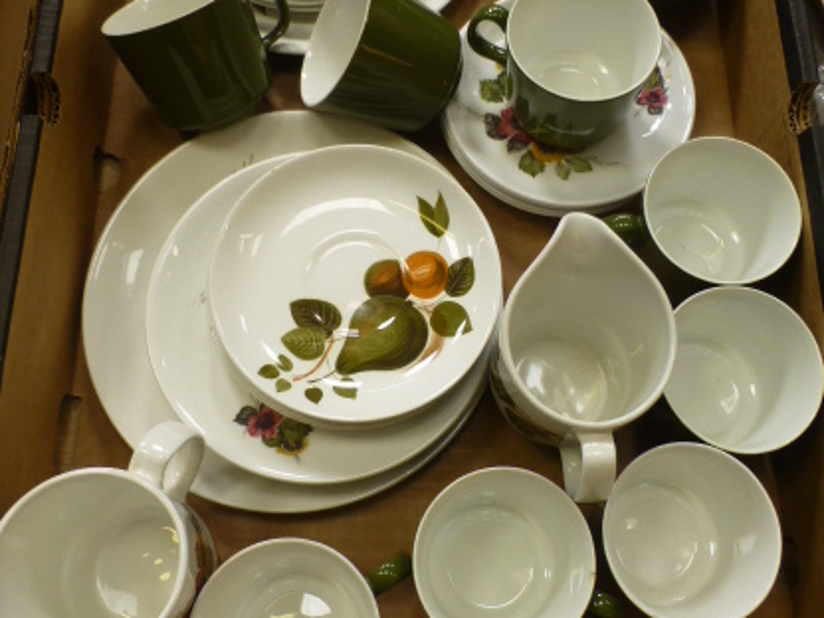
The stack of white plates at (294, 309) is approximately 21.0 cm in width.
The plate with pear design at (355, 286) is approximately 14.8 cm in width.
